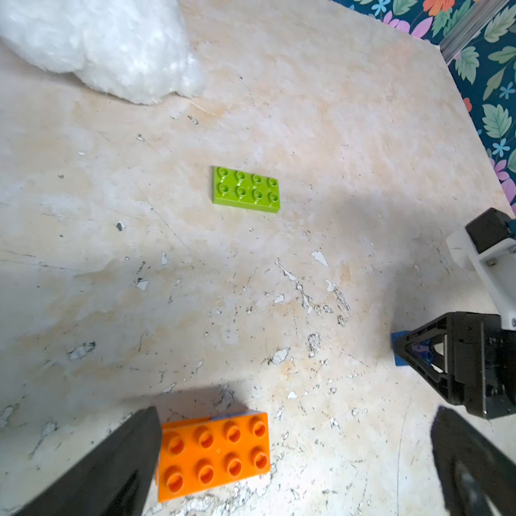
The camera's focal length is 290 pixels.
- When the gripper slides sideways to push the white plush, which side of the gripper leads, left or right, from the camera's view?
(A) left
(B) right
- (A) left
- Looking from the bottom of the picture upward, is the white plush seen later than the orange brick at (213, 450)?
(A) no
(B) yes
- (B) yes
- Which way would a fan aimed from the orange brick at (213, 450) at the white plush push the air, right or left as seen by the camera?
(A) left
(B) right
- (A) left
- Which statement about distance from the camera is false: the orange brick at (213, 450) is nearer or the lime-green brick at (241, 190) is nearer?
(A) the orange brick is nearer
(B) the lime-green brick is nearer
- (B) the lime-green brick is nearer
- Suppose a radar at the camera lens pinged once. Would the echo off the lime-green brick at (241, 190) arrive before the echo off the orange brick at (213, 450)?
(A) no
(B) yes
- (A) no
